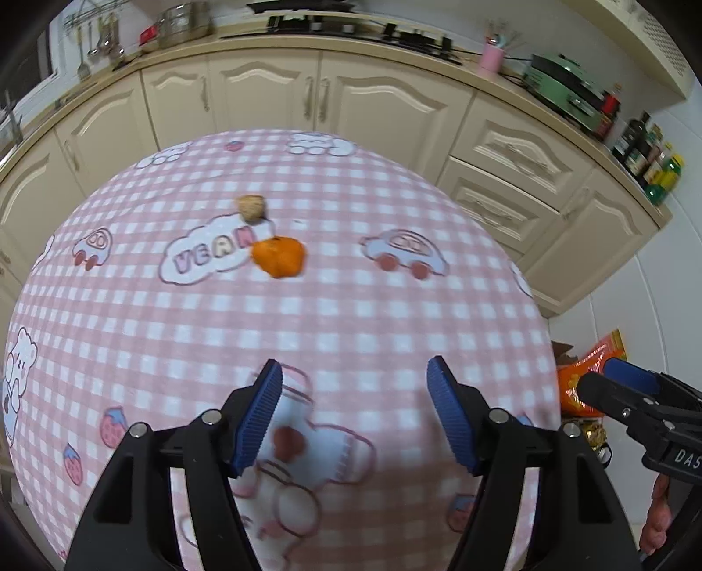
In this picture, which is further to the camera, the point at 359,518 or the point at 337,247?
the point at 337,247

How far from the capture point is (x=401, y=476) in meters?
0.127

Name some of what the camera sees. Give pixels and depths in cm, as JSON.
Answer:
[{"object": "pink checked tablecloth", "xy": [351, 308], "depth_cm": 17.7}, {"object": "small brown nutshell-like scrap", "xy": [250, 207], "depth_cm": 19.3}, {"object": "orange peel", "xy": [279, 260], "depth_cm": 17.7}]

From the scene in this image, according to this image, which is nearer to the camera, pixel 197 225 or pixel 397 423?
pixel 397 423

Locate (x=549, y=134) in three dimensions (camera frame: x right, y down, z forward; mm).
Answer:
(508, -415, 469)

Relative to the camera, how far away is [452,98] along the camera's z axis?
0.509 meters

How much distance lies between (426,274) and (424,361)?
0.221 feet

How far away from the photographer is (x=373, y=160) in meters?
0.266

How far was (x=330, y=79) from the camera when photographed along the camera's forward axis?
553 millimetres

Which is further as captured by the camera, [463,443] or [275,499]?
[275,499]

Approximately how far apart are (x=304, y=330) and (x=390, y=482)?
0.106 m

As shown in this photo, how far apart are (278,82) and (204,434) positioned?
0.851 m

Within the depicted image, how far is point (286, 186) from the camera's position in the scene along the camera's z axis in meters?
0.229

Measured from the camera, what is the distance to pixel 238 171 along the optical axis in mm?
232

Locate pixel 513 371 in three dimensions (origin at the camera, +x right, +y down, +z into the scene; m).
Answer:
(0.118, 0.057, 0.167)

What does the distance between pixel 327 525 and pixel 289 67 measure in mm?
882

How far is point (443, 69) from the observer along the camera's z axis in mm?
446

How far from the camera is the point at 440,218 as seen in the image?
23.3 cm
